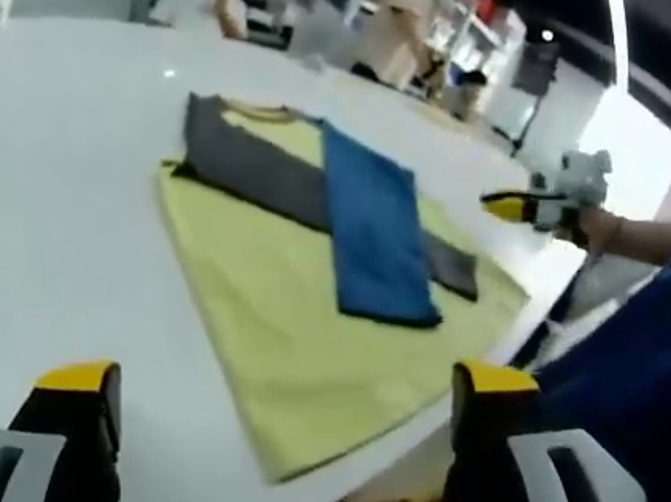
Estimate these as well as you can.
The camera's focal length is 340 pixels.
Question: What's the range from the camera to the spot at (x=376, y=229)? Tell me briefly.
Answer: About 13 inches.

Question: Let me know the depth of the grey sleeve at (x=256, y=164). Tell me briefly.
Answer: 13 inches.

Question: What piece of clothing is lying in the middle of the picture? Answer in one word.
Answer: Shirt

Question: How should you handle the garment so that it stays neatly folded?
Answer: Grip the fabric layers gently and move them slowly so the folds don't slip.

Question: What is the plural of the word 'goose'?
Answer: Geese

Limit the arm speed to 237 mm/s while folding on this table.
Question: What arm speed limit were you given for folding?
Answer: 237 mm/s

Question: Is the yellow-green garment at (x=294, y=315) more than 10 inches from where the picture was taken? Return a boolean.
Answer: false

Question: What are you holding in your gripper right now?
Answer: Nothing, your gripper is open and empty.

